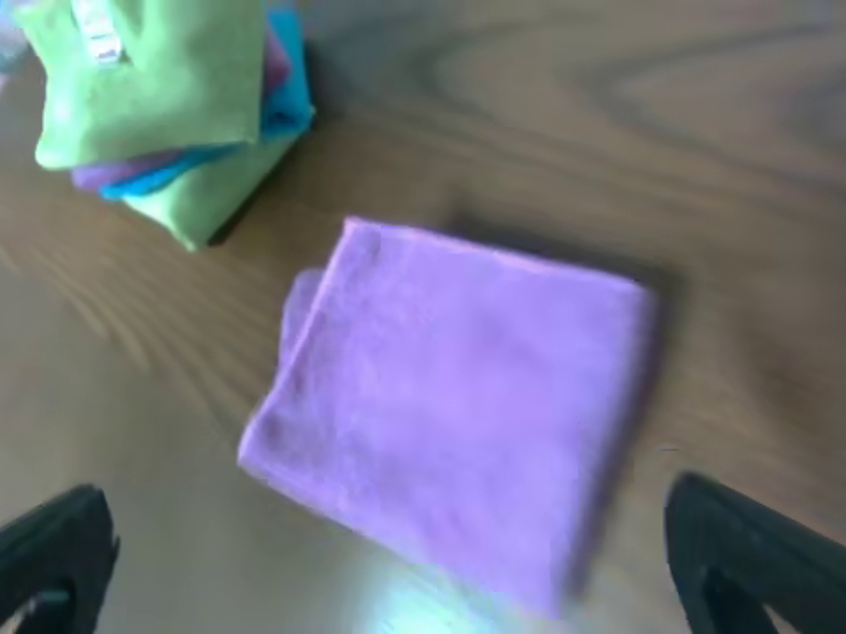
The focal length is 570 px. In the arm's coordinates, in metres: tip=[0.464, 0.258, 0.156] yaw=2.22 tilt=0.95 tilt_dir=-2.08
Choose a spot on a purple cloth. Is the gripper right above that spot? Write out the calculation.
Purple cloth: pixel (434, 430)
Going straight down, the gripper lands at: (561, 547)
Offset right in the picture ≈ -0.042 m
Offset up in the picture ≈ 0.043 m
Picture right, in the arm's axes = (cos(yaw), sin(yaw)) = (cos(2.22), sin(2.22)) = (-0.605, 0.797)
Picture up, in the arm's axes = (-sin(yaw), cos(yaw)) = (-0.797, -0.605)
Move = offset right * picture right + offset up * picture up = -0.042 * (-0.605, 0.797) + 0.043 * (-0.797, -0.605) = (-0.009, -0.059) m
New position = tip + move = (0.464, 0.258) + (-0.009, -0.059) = (0.455, 0.199) m
Distance to move = sqrt((-0.009)^2 + (-0.059)^2) = 0.060 m
Lined up (within 0.02 m)? 0.060 >= 0.02, so no
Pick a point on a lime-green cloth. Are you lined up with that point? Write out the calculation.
Lime-green cloth: pixel (166, 99)
Going straight down, the gripper lands at: (561, 547)
Offset right in the picture ≈ -0.182 m
Offset up in the picture ≈ 0.240 m
Picture right, in the arm's axes = (cos(yaw), sin(yaw)) = (cos(2.22), sin(2.22)) = (-0.605, 0.797)
Picture up, in the arm's axes = (-sin(yaw), cos(yaw)) = (-0.797, -0.605)
Move = offset right * picture right + offset up * picture up = -0.182 * (-0.605, 0.797) + 0.240 * (-0.797, -0.605) = (-0.081, -0.290) m
New position = tip + move = (0.464, 0.258) + (-0.081, -0.290) = (0.383, -0.032) m
Distance to move = sqrt((-0.081)^2 + (-0.290)^2) = 0.301 m
Lined up (within 0.02 m)? 0.301 >= 0.02, so no
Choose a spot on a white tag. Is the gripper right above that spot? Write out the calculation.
White tag: pixel (104, 58)
Going straight down, the gripper lands at: (561, 547)
Offset right in the picture ≈ -0.225 m
Offset up in the picture ≈ 0.277 m
Picture right, in the arm's axes = (cos(yaw), sin(yaw)) = (cos(2.22), sin(2.22)) = (-0.605, 0.797)
Picture up, in the arm's axes = (-sin(yaw), cos(yaw)) = (-0.797, -0.605)
Move = offset right * picture right + offset up * picture up = -0.225 * (-0.605, 0.797) + 0.277 * (-0.797, -0.605) = (-0.085, -0.347) m
New position = tip + move = (0.464, 0.258) + (-0.085, -0.347) = (0.379, -0.089) m
Distance to move = sqrt((-0.085)^2 + (-0.347)^2) = 0.357 m
Lined up (within 0.02 m)? 0.357 >= 0.02, so no
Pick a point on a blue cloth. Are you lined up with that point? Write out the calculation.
Blue cloth: pixel (288, 111)
Going straight down, the gripper lands at: (561, 547)
Offset right in the picture ≈ -0.136 m
Offset up in the picture ≈ 0.255 m
Picture right, in the arm's axes = (cos(yaw), sin(yaw)) = (cos(2.22), sin(2.22)) = (-0.605, 0.797)
Picture up, in the arm's axes = (-sin(yaw), cos(yaw)) = (-0.797, -0.605)
Move = offset right * picture right + offset up * picture up = -0.136 * (-0.605, 0.797) + 0.255 * (-0.797, -0.605) = (-0.121, -0.263) m
New position = tip + move = (0.464, 0.258) + (-0.121, -0.263) = (0.343, -0.005) m
Distance to move = sqrt((-0.121)^2 + (-0.263)^2) = 0.289 m
Lined up (within 0.02 m)? 0.289 >= 0.02, so no
